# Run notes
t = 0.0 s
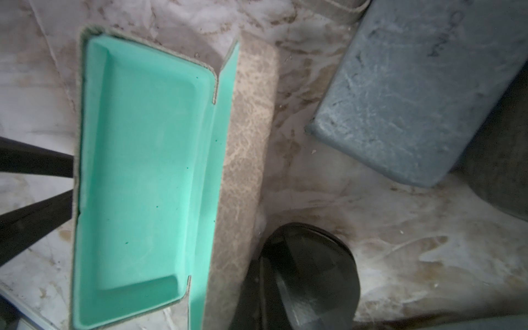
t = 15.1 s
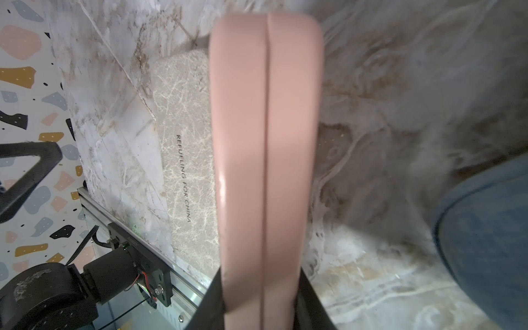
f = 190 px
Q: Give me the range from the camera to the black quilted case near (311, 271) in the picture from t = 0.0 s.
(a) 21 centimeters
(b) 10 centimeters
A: b
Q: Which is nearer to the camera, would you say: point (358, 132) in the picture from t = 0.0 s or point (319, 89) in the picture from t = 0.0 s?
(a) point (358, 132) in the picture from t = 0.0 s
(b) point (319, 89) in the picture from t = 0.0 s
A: a
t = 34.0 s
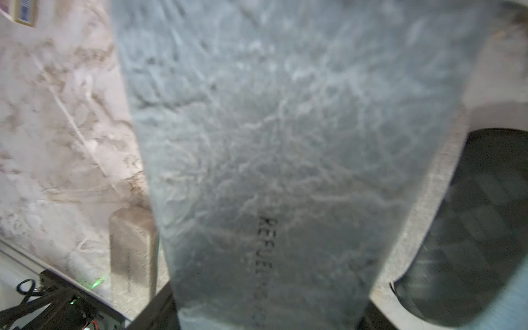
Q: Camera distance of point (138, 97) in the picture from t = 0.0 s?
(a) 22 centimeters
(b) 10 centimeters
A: b
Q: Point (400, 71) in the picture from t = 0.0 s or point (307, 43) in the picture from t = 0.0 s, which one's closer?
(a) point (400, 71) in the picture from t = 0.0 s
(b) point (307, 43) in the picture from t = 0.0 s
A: a
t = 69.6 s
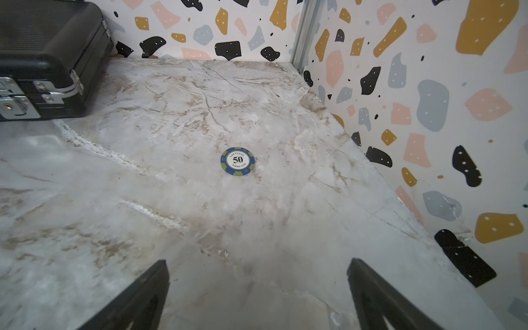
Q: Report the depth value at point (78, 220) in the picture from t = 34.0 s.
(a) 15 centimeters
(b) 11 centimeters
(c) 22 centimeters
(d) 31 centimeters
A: d
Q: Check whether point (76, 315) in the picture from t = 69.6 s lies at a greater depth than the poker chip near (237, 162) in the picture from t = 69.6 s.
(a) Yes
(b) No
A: b
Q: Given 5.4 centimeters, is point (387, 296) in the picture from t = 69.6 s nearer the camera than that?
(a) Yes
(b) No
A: b
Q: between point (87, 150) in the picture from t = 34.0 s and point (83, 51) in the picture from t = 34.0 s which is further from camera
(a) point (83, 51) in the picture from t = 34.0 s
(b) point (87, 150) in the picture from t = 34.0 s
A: b
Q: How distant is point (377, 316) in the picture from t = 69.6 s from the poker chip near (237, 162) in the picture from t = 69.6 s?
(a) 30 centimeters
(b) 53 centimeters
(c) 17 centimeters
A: c
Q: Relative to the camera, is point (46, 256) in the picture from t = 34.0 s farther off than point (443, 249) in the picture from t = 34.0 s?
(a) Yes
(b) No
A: a
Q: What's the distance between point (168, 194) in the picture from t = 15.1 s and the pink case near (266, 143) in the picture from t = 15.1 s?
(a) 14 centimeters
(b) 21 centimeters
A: a
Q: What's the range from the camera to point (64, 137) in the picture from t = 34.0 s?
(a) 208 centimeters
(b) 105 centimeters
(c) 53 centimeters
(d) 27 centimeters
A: d
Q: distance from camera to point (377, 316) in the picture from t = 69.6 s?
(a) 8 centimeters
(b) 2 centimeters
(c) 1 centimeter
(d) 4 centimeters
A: a
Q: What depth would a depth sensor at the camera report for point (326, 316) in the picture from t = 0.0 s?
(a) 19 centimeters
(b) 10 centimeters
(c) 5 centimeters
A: b
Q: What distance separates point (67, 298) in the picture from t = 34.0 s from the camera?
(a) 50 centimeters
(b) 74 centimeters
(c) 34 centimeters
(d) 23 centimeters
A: c
